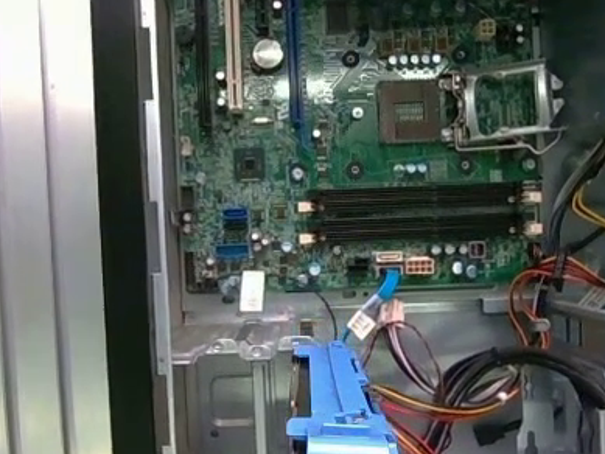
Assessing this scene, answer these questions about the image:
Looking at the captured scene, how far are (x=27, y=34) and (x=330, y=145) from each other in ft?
0.759

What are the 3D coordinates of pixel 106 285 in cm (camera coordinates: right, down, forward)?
(-8.4, 2.5, 26.2)

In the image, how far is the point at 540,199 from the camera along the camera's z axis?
402 millimetres

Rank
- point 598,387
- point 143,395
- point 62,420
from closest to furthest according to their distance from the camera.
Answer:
point 143,395 < point 598,387 < point 62,420

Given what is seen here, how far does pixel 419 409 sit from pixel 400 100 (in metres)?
0.203

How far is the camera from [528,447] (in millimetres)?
374

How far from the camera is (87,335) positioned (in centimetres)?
43.6

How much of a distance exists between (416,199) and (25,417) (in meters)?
0.317

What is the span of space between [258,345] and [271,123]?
0.612ft

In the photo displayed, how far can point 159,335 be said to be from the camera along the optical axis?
268mm

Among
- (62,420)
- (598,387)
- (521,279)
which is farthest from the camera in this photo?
(62,420)

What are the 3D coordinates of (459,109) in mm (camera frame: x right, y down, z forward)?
(105, -78, 416)

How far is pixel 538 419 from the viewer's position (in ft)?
1.224

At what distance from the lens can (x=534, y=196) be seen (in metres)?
0.401

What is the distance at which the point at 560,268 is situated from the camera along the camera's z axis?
37.9 centimetres

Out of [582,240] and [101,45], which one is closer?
[101,45]

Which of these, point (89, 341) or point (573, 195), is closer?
point (573, 195)

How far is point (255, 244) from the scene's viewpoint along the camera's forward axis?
409 millimetres

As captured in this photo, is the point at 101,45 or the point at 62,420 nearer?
the point at 101,45

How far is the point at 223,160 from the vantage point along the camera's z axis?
41.9 cm

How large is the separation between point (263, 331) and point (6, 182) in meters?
0.227

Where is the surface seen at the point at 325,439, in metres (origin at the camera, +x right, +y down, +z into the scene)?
(0.005, 0.045, 0.127)

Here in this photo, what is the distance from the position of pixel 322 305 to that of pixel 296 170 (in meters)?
0.094
